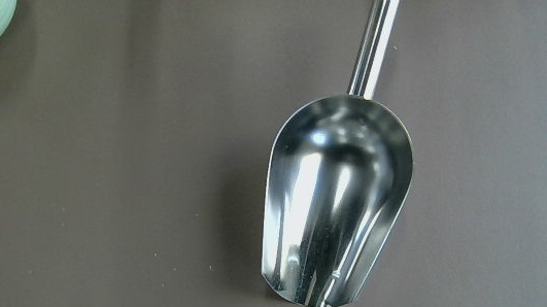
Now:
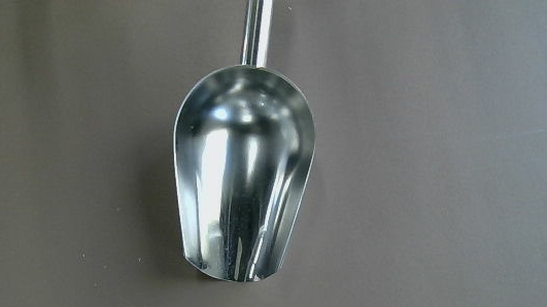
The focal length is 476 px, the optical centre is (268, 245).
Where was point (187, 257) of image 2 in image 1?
[264, 273]
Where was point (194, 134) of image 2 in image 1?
[287, 153]
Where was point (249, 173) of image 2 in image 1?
[337, 201]
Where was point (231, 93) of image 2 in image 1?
[331, 119]
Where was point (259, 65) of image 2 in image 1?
[367, 97]
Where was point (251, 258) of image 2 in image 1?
[326, 285]
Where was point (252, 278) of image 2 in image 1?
[324, 306]
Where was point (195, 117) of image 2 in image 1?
[291, 138]
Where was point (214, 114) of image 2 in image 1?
[311, 138]
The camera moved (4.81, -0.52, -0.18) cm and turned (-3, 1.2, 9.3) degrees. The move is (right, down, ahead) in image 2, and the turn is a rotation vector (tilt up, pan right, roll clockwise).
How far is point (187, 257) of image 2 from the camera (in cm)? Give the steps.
In image 1: (264, 273)
Lens distortion: small
With the camera's turn undone = (264, 273) rotated by (3, -1.2, -9.3) degrees = (257, 249)
Disparity in x = 257 − 187 = 70 px
Pixels from centre = 257 − 268 = -11 px
Depth = (focal length × move right − pixels from centre × move ahead) / disparity = (476 × 4.81 − (-11) × (-0.18)) / 70 = (2289.56 − 1.98) / 70 = 2287.58 / 70 = 32.7 cm
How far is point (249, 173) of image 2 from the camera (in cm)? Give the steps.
In image 1: (337, 201)
Lens distortion: small
With the camera's turn undone = (337, 201) rotated by (3, -1.2, -9.3) degrees = (317, 166)
Disparity in x = 317 − 249 = 68 px
Pixels from centre = 317 − 268 = 49 px
Depth = (focal length × move right − pixels from centre × move ahead) / disparity = (476 × 4.81 − 49 × (-0.18)) / 68 = (2289.56 − (-8.82)) / 68 = 2298.38 / 68 = 33.8 cm
